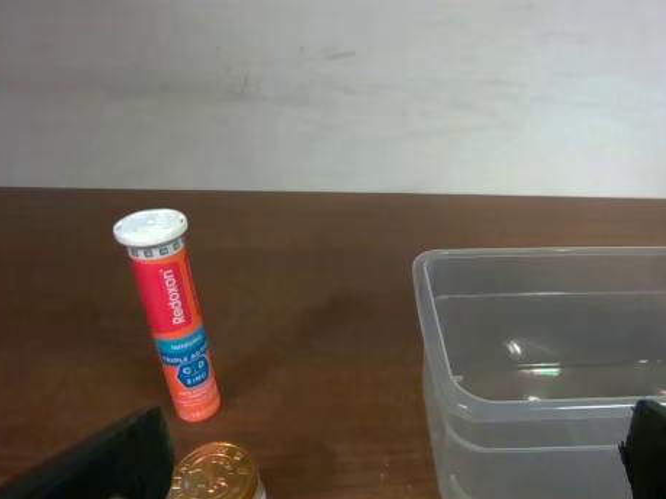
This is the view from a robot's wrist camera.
Input: Give the distance from the end effector fingertips to the container at <148, 231>.
Output: 197 millimetres
Input: Quick one: in the hand's frame, is the gold-capped jar up or down from the tool line, and how far?
Output: 110 millimetres down
Input: Is the gold-capped jar right of the gripper or left of it?
Output: left
Input: How far should the end effector advance along its axis to be level with the gold-capped jar?
Output: 70 millimetres
